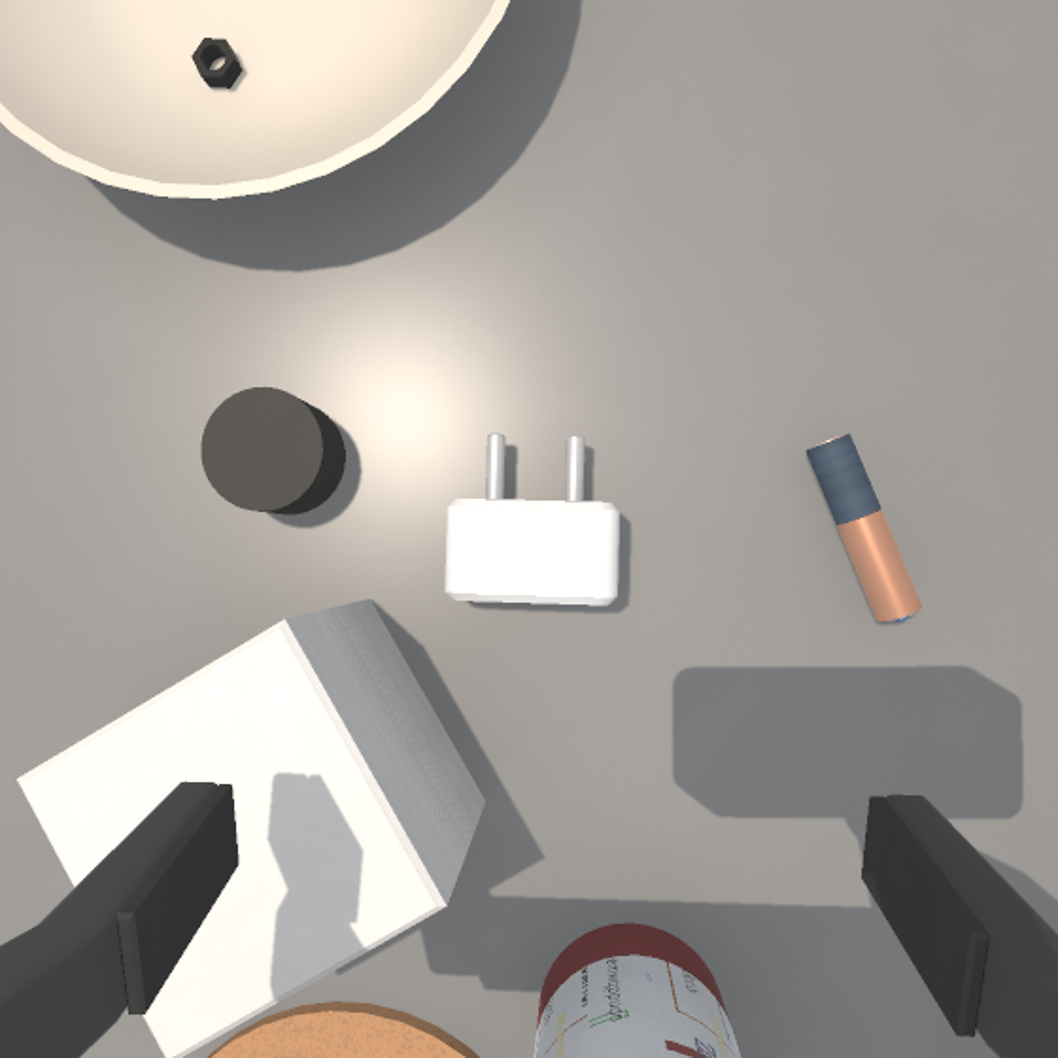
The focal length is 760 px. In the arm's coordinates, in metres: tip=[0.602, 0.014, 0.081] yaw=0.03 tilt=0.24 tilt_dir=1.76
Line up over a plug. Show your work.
Plug: at (533, 541)
Where the gripper would land: (560, 715)
Error right in the image ≈ -0.006 m
Error up in the image ≈ 0.043 m
Image right, in the arm's axes = (cos(yaw), sin(yaw)) = (cos(0.03), sin(0.03)) = (1.000, 0.030)
Image up, in the arm's axes = (-sin(yaw), cos(yaw)) = (-0.030, 1.000)
Move = error right · image right + error up · image up = -0.006 · (1.000, 0.030) + 0.043 · (-0.030, 1.000) = (-0.007, 0.043) m
Goal = tip + move = (0.602, 0.014) + (-0.007, 0.043) = (0.595, 0.057) m
Distance to move = √((-0.007)² + 0.043²) = 0.044 m
Already lined up (within 0.02 m)? 0.044 ≥ 0.02, so no
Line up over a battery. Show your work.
Battery: at (864, 529)
Where the gripper would land: (560, 715)
Error right in the image ≈ 0.069 m
Error up in the image ≈ 0.046 m
Image right, in the arm's axes = (cos(yaw), sin(yaw)) = (cos(0.03), sin(0.03)) = (1.000, 0.030)
Image up, in the arm's axes = (-sin(yaw), cos(yaw)) = (-0.030, 1.000)
Move = error right · image right + error up · image up = 0.069 · (1.000, 0.030) + 0.046 · (-0.030, 1.000) = (0.068, 0.048) m
Goal = tip + move = (0.602, 0.014) + (0.068, 0.048) = (0.670, 0.062) m
Distance to move = √(0.068² + 0.048²) = 0.083 m
Already lined up (within 0.02 m)? 0.083 ≥ 0.02, so no
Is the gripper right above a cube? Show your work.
Cube: at (308, 809)
Where the gripper would land: (560, 715)
Error right in the image ≈ -0.042 m
Error up in the image ≈ -0.005 m
Image right, in the arm's axes = (cos(yaw), sin(yaw)) = (cos(0.03), sin(0.03)) = (1.000, 0.030)
Image up, in the arm's axes = (-sin(yaw), cos(yaw)) = (-0.030, 1.000)
Move = error right · image right + error up · image up = -0.042 · (1.000, 0.030) + (-0.005) · (-0.030, 1.000) = (-0.042, -0.006) m
Goal = tip + move = (0.602, 0.014) + (-0.042, -0.006) = (0.560, 0.008) m
Distance to move = √((-0.042)² + (-0.006)²) = 0.042 m
Lined up (within 0.02 m)? 0.042 ≥ 0.02, so no
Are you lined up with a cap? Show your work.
Cap: at (273, 452)
Where the gripper would land: (560, 715)
Error right in the image ≈ -0.066 m
Error up in the image ≈ 0.063 m
Image right, in the arm's axes = (cos(yaw), sin(yaw)) = (cos(0.03), sin(0.03)) = (1.000, 0.030)
Image up, in the arm's axes = (-sin(yaw), cos(yaw)) = (-0.030, 1.000)
Move = error right · image right + error up · image up = -0.066 · (1.000, 0.030) + 0.063 · (-0.030, 1.000) = (-0.068, 0.061) m
Goal = tip + move = (0.602, 0.014) + (-0.068, 0.061) = (0.534, 0.075) m
Distance to move = √((-0.068)² + 0.061²) = 0.091 m
Lined up (within 0.02 m)? 0.091 ≥ 0.02, so no
